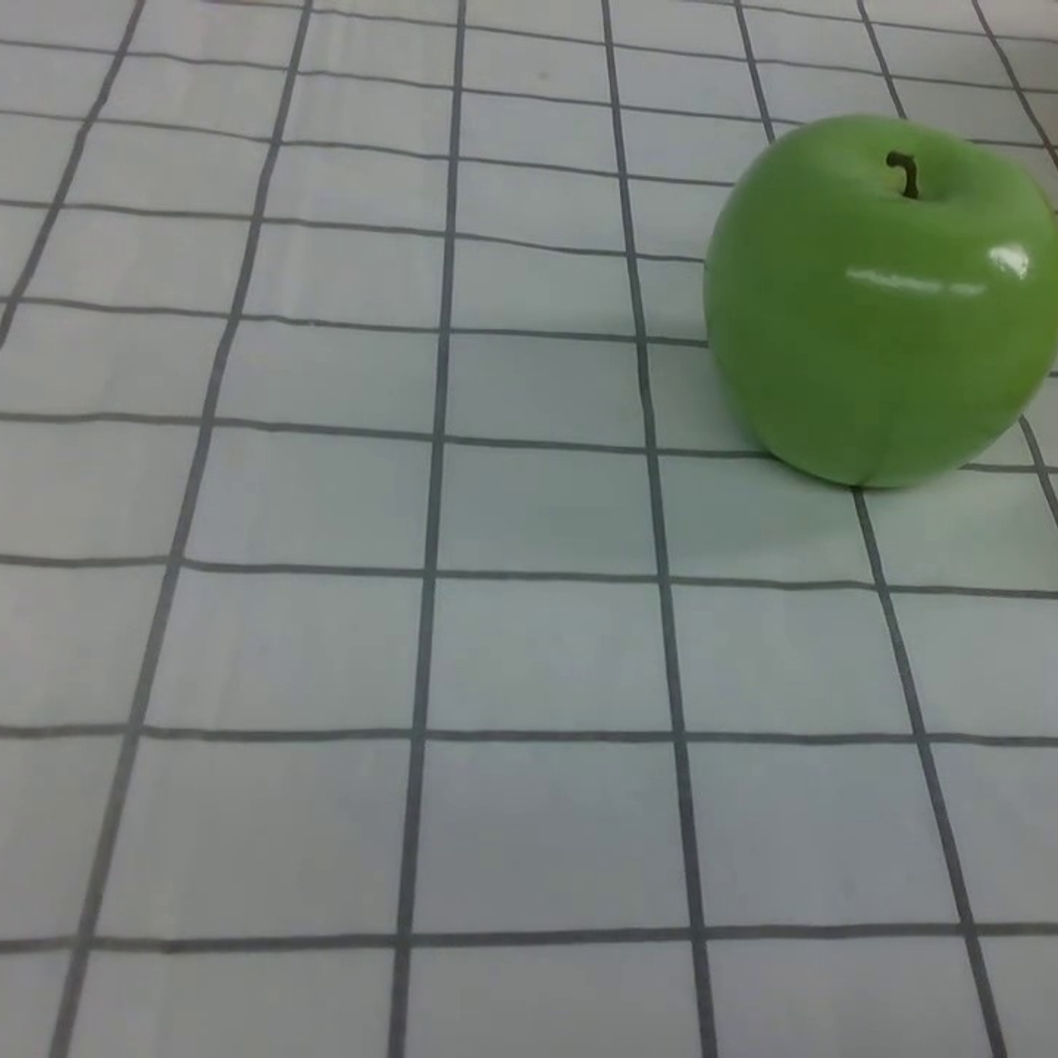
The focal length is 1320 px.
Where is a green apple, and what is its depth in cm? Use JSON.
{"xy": [889, 262], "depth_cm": 25.9}
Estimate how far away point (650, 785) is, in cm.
23.9
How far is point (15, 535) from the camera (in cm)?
25.5
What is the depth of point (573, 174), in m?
0.377
